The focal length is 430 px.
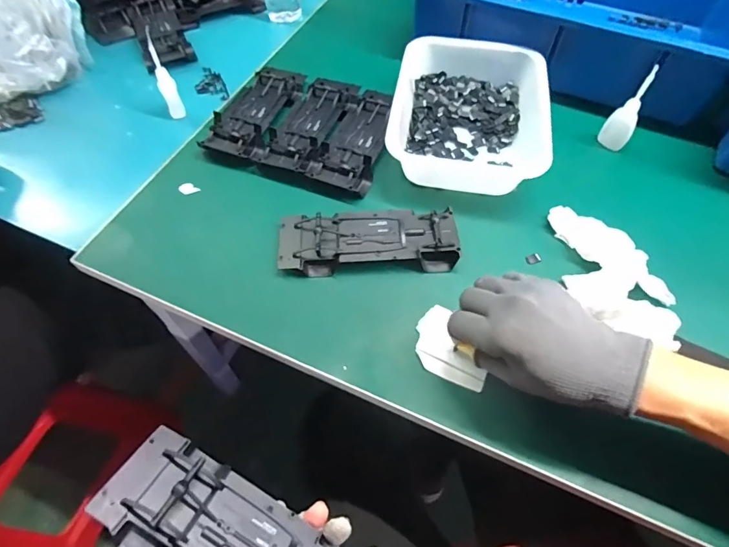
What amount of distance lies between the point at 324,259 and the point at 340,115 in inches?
9.28

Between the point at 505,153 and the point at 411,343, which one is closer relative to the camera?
the point at 411,343

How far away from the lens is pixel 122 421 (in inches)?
32.34

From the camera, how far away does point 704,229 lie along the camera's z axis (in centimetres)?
50.9

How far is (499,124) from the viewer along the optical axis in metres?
0.585

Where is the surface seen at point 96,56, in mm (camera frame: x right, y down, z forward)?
(-433, -350, 698)

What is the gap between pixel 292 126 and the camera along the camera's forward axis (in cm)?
56.5

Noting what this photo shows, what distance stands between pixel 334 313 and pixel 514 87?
16.57 inches

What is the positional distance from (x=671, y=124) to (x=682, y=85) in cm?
6.5

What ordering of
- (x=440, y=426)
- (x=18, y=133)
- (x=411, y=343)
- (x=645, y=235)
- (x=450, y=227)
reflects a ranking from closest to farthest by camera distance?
(x=440, y=426), (x=411, y=343), (x=450, y=227), (x=645, y=235), (x=18, y=133)

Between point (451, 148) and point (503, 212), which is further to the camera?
point (451, 148)

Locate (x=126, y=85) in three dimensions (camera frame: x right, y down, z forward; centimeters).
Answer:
(-36.5, -28.9, 66.2)

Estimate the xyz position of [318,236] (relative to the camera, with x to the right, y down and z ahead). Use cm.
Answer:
(-5.0, -4.0, 46.6)

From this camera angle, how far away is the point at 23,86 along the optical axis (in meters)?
0.606

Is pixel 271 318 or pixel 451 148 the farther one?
pixel 451 148

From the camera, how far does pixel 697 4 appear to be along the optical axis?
27.02 inches

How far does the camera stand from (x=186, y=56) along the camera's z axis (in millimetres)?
674

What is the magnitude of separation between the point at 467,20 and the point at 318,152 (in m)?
0.284

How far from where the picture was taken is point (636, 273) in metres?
0.439

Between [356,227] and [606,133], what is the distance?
14.47 inches

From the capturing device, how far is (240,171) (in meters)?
0.548

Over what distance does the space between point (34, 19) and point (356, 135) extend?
0.477 metres

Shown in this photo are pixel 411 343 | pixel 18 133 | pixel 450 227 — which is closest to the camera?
pixel 411 343
